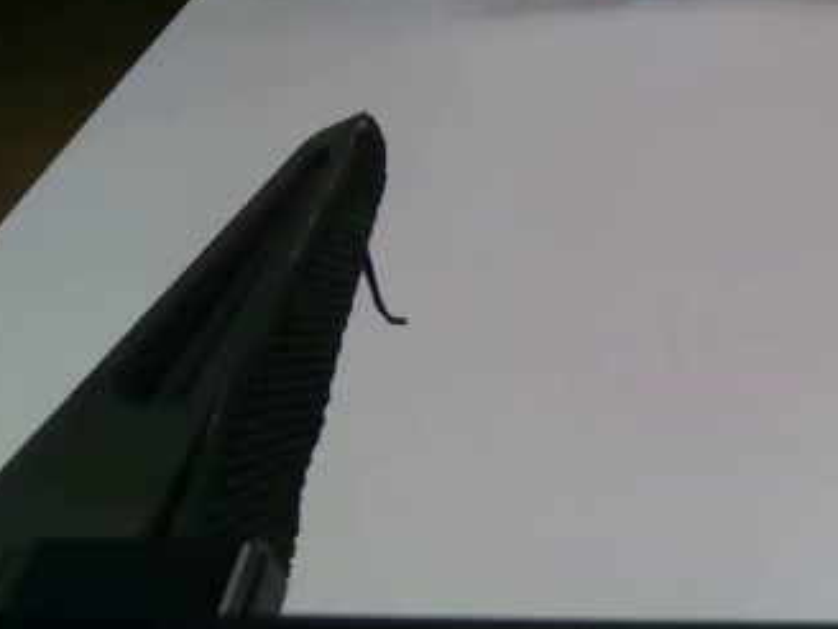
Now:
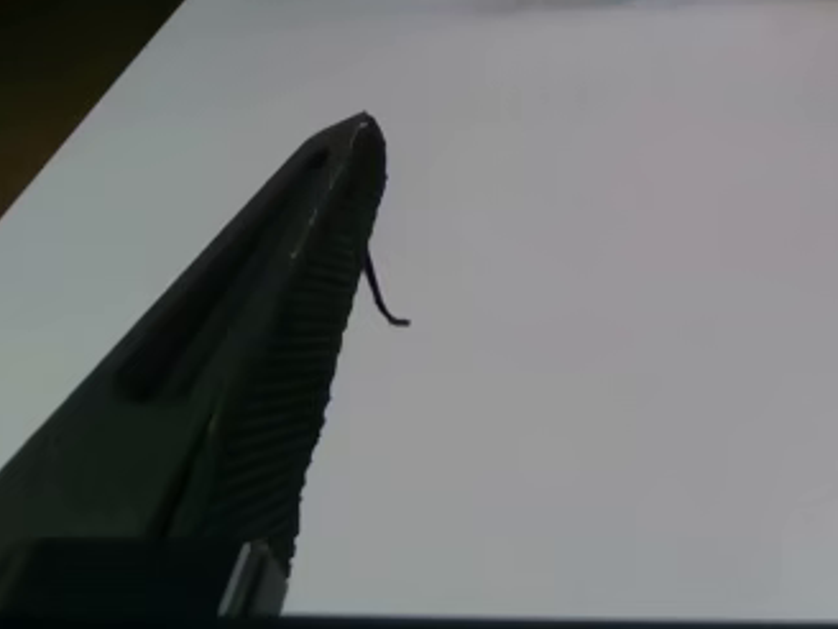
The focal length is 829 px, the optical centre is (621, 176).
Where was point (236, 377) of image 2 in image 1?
on the gripper
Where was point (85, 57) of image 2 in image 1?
[87, 61]
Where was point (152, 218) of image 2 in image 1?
[154, 218]
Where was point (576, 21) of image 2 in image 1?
[575, 23]
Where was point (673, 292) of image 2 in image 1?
[671, 291]
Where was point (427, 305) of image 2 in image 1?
[426, 303]
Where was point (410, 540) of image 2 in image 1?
[410, 536]
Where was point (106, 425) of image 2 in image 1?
on the gripper
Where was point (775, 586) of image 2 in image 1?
[772, 582]
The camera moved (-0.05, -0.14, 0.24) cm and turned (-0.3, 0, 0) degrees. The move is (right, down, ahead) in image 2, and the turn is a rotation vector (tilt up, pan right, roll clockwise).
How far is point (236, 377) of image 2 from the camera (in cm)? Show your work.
In image 1: it moves with the camera, so can't triangulate
Depth by eye ≈ 7.6 cm
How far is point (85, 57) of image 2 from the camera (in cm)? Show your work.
In image 1: (87, 61)
Lens distortion: small
Corrected for the turn = (87, 61) rotated by (0.3, 0, 0) degrees = (87, 57)
Parallax in x = 87 - 85 = 2 px, too small to triangulate
Depth by eye ≈ 195.2 cm
